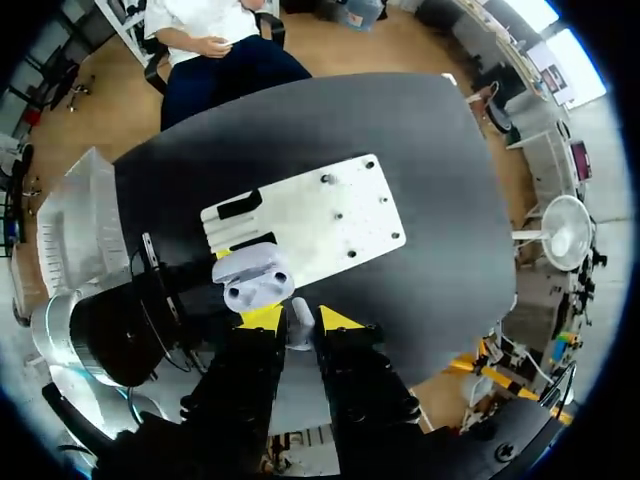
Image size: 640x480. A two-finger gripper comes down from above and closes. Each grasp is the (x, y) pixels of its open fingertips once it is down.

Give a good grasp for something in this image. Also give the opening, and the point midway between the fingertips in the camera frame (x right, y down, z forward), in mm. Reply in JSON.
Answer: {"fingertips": [[237, 194], [246, 221]], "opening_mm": 42, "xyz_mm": [-97, -38, 297]}

